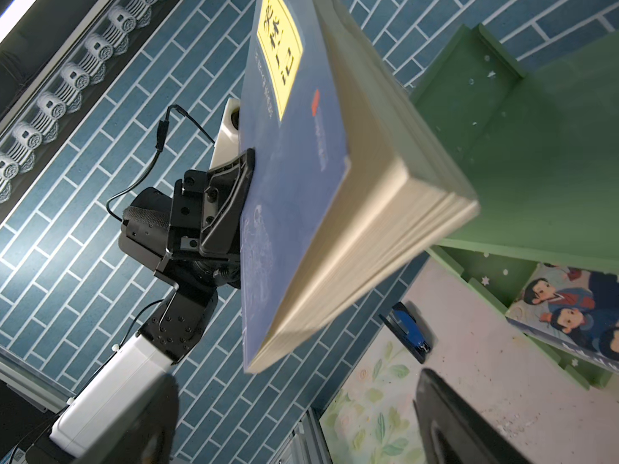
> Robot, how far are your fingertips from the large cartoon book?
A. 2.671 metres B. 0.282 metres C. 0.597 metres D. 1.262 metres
B
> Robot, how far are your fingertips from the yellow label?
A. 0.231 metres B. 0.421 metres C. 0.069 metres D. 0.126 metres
D
